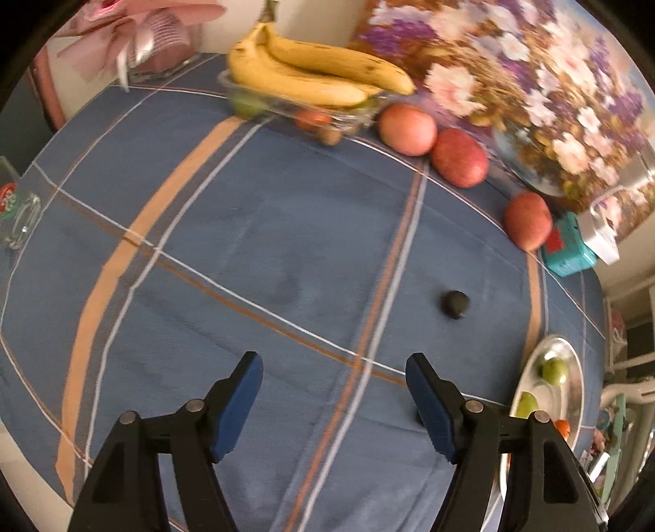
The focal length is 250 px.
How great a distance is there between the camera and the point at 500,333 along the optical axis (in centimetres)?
22.4

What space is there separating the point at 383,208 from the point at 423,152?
0.356 feet

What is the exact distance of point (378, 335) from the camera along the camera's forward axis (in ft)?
0.647

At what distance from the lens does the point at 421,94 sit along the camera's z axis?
0.244 m

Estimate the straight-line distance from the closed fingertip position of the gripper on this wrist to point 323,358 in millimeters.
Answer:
55

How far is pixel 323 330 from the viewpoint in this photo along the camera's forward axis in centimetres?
18.8

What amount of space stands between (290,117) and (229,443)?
10.88 inches

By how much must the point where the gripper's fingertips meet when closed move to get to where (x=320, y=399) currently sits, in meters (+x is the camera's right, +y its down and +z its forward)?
(-0.007, 0.048, 0.042)

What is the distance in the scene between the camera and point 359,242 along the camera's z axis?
0.217 meters

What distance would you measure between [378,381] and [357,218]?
142 mm

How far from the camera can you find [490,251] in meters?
0.253

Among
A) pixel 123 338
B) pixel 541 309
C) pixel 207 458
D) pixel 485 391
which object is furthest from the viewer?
pixel 541 309

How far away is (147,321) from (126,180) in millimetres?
160

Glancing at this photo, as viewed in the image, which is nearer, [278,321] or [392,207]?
[278,321]

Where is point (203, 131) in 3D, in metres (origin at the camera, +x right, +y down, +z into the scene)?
(-0.146, -0.177, 0.219)

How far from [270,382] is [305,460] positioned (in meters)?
0.067

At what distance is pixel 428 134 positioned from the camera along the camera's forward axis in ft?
0.781

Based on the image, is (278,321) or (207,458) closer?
(207,458)

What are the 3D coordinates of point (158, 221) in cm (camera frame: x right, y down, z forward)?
(-15.3, -5.8, 18.0)

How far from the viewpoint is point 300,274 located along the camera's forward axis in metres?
0.197

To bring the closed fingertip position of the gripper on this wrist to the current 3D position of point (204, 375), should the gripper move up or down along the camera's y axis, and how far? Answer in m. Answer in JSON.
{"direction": "down", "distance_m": 0.029}

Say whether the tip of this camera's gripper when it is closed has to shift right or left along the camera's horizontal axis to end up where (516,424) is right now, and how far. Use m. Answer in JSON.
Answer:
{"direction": "right", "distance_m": 0.066}

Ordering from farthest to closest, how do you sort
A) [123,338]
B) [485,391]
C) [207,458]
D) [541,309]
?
[541,309], [485,391], [123,338], [207,458]

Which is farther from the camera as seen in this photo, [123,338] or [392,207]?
[392,207]

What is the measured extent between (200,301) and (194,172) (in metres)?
0.132

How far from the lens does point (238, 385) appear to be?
0.270 feet

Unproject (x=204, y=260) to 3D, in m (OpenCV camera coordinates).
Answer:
(-0.101, -0.021, 0.181)
